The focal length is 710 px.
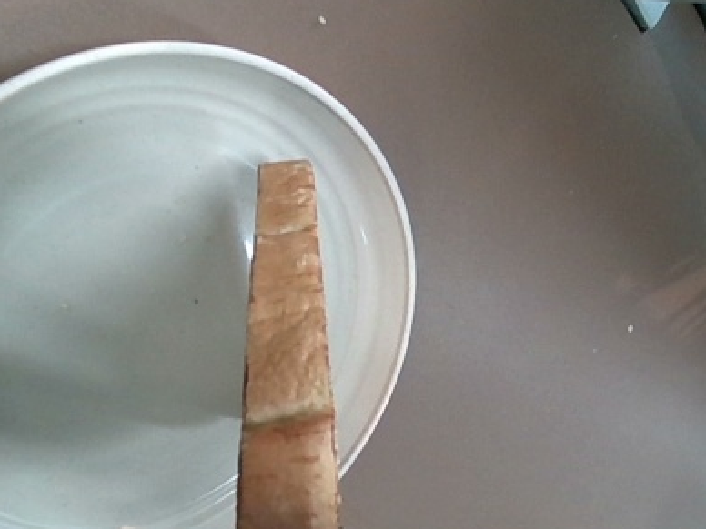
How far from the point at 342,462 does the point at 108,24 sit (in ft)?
0.626

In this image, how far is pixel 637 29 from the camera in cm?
36.4

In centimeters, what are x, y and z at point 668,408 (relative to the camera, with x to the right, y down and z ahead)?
(24.7, 11.3, 55.0)

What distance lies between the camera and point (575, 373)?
0.443 m

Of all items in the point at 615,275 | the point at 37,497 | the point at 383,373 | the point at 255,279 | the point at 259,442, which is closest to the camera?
the point at 259,442

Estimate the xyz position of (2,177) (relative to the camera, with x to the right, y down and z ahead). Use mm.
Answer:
(-97, -24, 193)

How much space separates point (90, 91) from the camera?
195 millimetres

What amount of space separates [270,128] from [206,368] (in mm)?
89

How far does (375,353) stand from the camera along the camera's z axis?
293 mm

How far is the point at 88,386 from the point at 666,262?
38.2 cm

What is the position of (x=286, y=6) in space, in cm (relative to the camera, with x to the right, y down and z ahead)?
(-2.3, -8.7, 24.3)

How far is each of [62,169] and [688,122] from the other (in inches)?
14.34

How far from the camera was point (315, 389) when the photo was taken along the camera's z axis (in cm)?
14.5

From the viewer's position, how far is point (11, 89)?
177 millimetres

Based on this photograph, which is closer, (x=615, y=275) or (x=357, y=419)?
(x=357, y=419)

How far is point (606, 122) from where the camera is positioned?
37.5 cm

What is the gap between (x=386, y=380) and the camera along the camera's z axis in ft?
0.968

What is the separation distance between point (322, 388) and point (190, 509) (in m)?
0.150

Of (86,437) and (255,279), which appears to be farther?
(86,437)

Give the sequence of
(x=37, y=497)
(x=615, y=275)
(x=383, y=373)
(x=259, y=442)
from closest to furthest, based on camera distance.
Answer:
(x=259, y=442), (x=37, y=497), (x=383, y=373), (x=615, y=275)

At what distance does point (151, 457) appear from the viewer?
0.251m

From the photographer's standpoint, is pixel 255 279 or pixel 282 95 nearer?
pixel 255 279

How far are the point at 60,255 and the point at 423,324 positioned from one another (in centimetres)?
18.0
